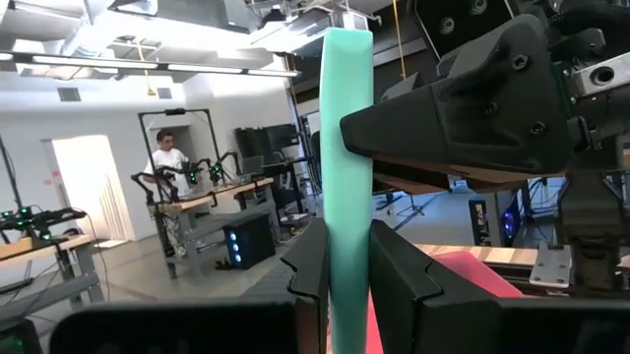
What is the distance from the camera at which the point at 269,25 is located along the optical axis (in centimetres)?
424.7

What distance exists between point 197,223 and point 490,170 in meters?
3.74

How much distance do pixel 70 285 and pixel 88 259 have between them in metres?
0.24

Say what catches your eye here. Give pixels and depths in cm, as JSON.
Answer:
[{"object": "teal handle", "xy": [346, 168], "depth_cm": 9.9}]

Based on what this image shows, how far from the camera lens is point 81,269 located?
2437 millimetres

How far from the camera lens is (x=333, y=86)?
0.10 m

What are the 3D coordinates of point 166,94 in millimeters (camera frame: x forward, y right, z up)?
(5032, -2403, 1354)

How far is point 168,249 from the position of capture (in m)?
3.58

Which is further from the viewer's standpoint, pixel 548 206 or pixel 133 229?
pixel 133 229

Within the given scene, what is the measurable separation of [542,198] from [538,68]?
3320mm

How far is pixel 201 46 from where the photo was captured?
4435 mm

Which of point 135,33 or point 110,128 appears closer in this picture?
point 135,33

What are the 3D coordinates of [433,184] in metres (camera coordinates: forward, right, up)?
(0.140, 0.051, -0.002)

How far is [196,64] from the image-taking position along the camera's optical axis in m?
4.42

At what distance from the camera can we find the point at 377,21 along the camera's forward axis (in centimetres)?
470.7

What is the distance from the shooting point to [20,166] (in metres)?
3.88

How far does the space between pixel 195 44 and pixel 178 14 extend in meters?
0.89

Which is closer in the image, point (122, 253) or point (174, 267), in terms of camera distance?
point (174, 267)
